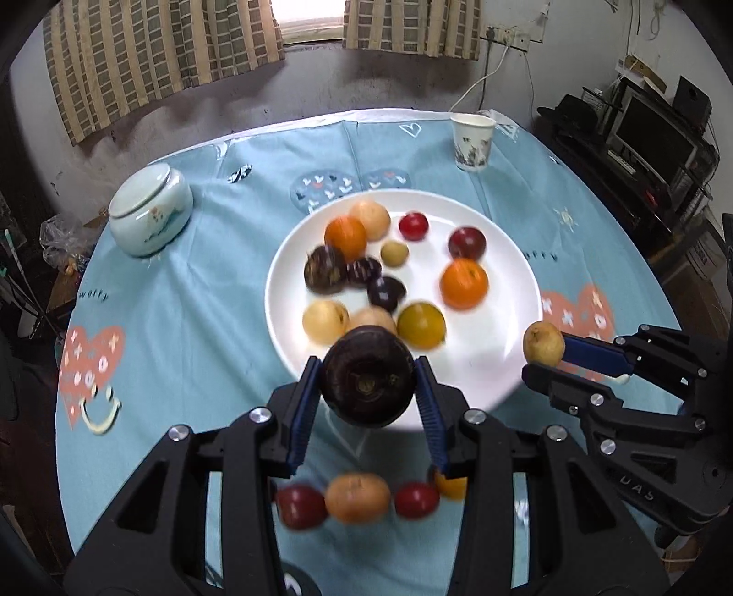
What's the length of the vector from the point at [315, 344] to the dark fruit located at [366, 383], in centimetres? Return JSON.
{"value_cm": 13.0}

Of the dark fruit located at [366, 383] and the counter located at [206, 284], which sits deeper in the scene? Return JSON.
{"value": "counter"}

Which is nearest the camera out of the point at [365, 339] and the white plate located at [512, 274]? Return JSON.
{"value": "point at [365, 339]"}

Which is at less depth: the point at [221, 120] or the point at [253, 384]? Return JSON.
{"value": "point at [253, 384]"}

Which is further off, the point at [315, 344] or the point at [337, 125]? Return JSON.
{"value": "point at [337, 125]"}

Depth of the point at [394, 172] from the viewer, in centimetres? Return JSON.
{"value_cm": 38.2}

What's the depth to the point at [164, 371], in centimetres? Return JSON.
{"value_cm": 21.5}

